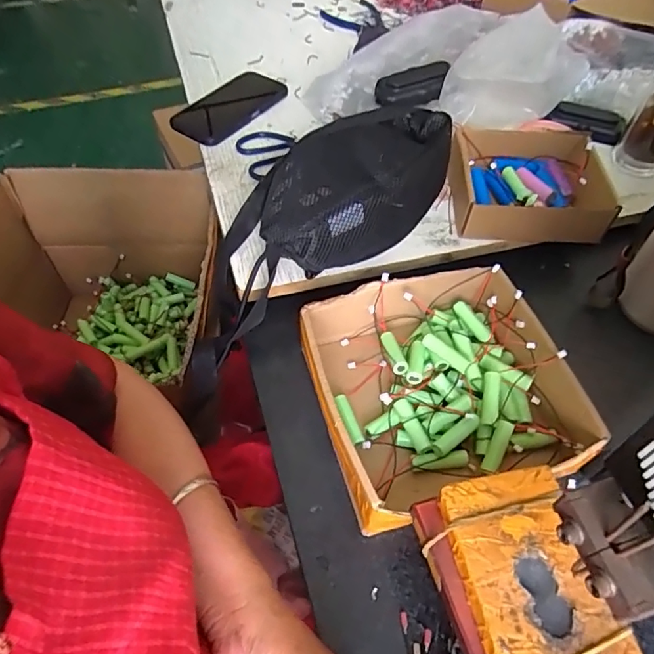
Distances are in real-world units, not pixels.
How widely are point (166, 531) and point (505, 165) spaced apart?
0.56m

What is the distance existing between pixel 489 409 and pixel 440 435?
49mm

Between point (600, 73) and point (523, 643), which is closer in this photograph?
point (523, 643)

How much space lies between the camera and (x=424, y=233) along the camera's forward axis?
580 mm

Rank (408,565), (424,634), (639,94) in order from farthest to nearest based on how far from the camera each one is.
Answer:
(639,94) → (408,565) → (424,634)

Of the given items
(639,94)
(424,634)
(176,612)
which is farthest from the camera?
(639,94)

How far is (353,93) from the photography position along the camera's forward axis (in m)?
0.69

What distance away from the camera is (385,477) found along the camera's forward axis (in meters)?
0.43

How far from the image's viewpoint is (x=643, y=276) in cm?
51.4

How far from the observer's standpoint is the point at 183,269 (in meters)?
0.86

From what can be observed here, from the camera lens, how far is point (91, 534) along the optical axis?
23.7cm

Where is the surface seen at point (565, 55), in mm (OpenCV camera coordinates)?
(303, -346, 651)

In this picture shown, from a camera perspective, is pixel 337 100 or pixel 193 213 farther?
pixel 193 213

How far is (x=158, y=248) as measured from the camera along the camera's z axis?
81.6cm

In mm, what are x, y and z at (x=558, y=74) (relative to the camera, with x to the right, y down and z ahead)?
(296, -323, 653)

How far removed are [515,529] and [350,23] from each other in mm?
885

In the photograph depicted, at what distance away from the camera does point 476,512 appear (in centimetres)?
32.8

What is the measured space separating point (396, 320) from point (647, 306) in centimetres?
25.7

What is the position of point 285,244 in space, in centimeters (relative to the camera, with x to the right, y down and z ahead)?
(-4.0, -7.9, 48.9)

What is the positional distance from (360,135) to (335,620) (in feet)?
1.54

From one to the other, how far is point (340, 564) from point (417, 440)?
0.386ft

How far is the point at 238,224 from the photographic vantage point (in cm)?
54.9

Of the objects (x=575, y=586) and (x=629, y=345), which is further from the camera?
(x=629, y=345)
